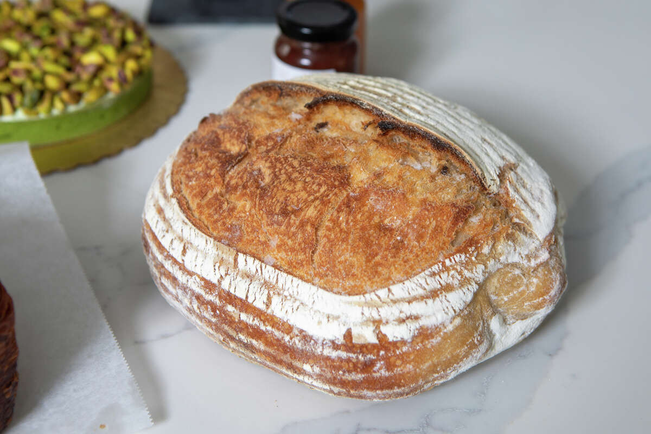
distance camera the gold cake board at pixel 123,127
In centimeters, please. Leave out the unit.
69.9
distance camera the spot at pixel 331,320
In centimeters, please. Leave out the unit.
49.6
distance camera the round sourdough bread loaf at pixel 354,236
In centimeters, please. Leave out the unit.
50.5
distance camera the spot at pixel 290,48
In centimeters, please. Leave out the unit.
66.5
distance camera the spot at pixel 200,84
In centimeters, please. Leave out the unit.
75.8
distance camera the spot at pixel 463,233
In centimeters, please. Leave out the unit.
50.9
